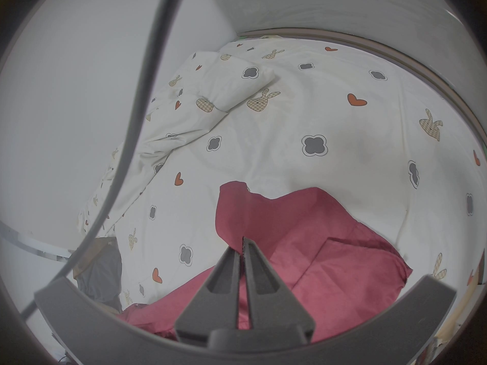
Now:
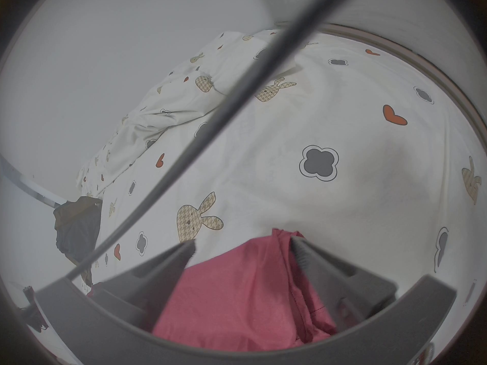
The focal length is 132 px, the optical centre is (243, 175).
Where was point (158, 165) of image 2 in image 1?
[177, 183]
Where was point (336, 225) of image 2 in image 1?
[338, 179]
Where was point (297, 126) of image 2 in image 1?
[292, 125]
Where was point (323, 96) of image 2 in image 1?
[303, 98]
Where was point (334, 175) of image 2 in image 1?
[326, 150]
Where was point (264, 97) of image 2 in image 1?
[258, 108]
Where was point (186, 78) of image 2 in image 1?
[177, 102]
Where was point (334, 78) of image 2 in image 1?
[307, 81]
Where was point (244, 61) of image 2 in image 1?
[234, 80]
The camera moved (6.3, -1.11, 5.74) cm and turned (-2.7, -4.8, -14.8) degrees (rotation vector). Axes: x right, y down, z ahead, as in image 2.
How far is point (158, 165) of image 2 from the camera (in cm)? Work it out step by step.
Same point in image 1: (177, 183)
Lens distortion: too large to triangulate
Depth by eye: about 29.3 cm
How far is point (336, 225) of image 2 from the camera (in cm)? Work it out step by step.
Same point in image 1: (338, 179)
Lens distortion: too large to triangulate
Depth by eye: about 10.7 cm
